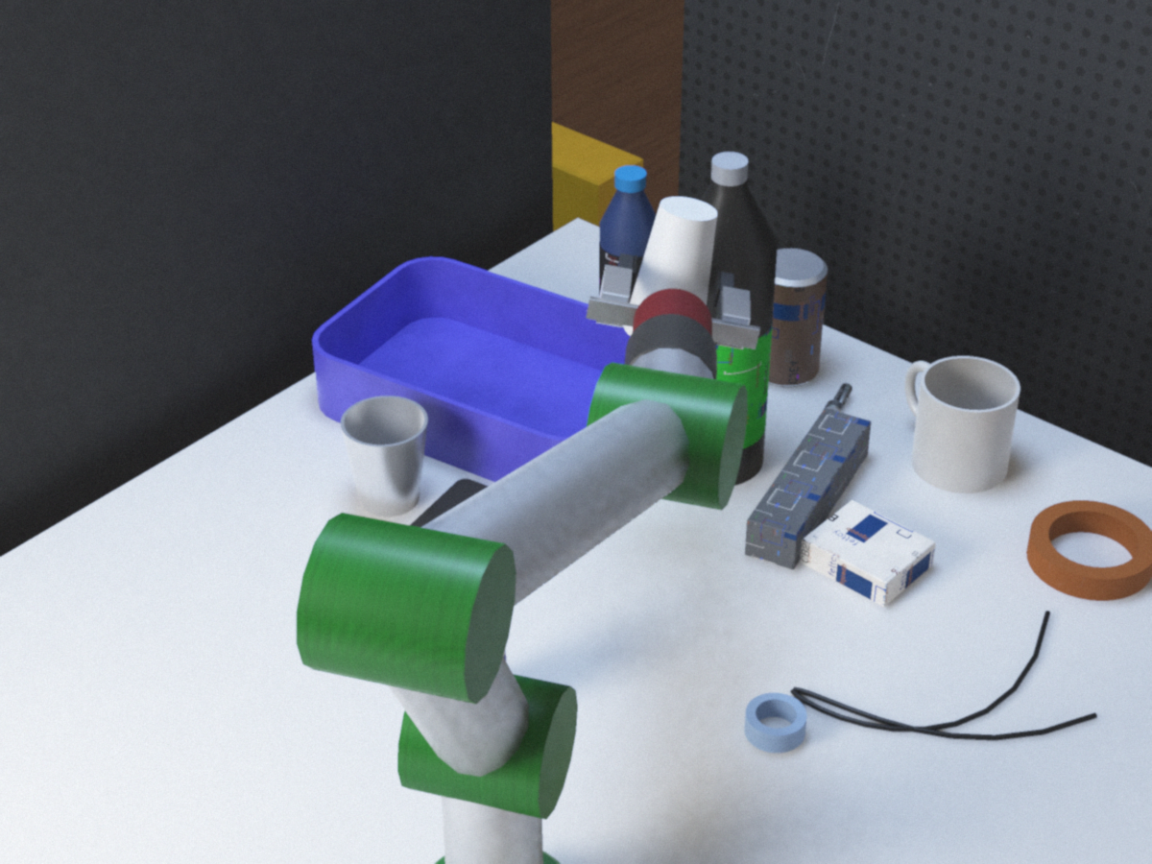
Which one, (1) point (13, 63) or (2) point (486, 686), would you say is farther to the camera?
(1) point (13, 63)

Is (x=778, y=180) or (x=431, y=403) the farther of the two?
(x=778, y=180)

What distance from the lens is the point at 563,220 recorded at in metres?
3.140

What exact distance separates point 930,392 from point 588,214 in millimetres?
1329

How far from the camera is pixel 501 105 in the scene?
6.915ft

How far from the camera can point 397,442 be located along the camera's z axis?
1.807m

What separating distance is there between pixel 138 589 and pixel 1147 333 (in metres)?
1.023

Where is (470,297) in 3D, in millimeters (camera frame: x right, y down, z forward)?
(-105, -135, 2011)

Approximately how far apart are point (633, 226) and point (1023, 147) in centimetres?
41.7

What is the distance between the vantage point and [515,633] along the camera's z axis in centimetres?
166.4

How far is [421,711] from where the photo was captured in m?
1.148

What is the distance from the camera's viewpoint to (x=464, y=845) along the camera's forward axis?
1320 millimetres

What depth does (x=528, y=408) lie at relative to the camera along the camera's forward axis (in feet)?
6.287

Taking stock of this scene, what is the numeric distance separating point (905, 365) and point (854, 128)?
12.22 inches

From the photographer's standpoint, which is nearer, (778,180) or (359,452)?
(359,452)

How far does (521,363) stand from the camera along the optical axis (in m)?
1.978

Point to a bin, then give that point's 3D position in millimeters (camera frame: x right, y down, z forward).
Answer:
(468,361), at (-106, -70, 1981)

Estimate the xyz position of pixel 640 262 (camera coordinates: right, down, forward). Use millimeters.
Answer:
(62, -163, 1935)
